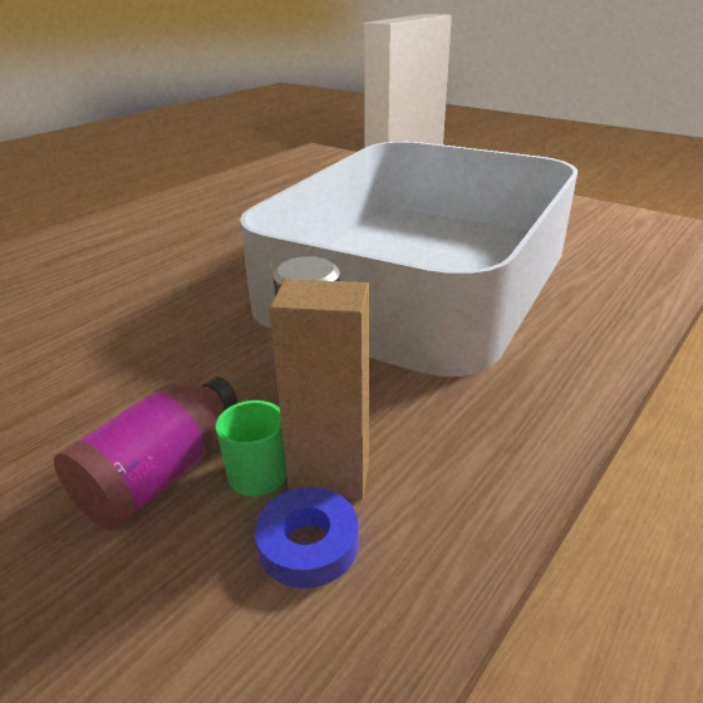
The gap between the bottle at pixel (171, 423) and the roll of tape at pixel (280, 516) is 7.2 centimeters.
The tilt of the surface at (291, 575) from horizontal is 90°.
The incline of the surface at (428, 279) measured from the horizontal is 90°.
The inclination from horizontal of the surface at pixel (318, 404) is 90°.
